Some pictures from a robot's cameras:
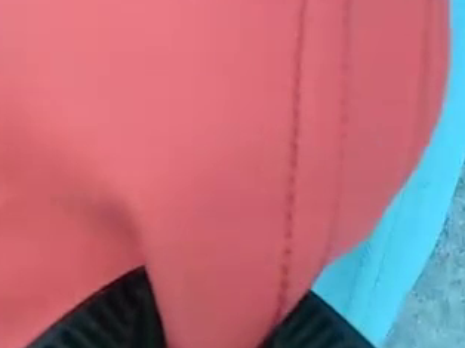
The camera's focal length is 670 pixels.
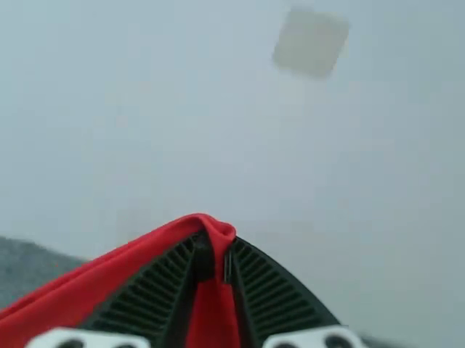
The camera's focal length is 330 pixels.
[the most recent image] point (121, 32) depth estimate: 14 in
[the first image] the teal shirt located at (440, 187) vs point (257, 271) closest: point (257, 271)
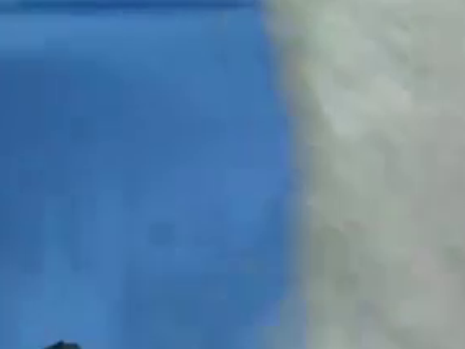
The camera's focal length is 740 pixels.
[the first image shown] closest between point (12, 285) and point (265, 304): point (265, 304)
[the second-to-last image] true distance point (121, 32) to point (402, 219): 14 in
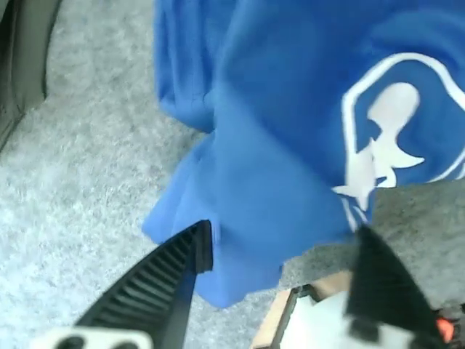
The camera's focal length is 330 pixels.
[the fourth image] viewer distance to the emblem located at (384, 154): 7 in
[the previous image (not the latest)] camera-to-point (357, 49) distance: 6 in
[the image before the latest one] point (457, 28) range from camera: 6 in
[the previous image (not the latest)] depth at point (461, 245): 7 in
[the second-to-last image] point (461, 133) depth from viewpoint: 7 in
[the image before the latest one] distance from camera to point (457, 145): 7 in
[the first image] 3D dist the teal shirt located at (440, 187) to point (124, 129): 5 in
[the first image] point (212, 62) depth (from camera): 4 in
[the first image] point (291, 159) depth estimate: 4 in
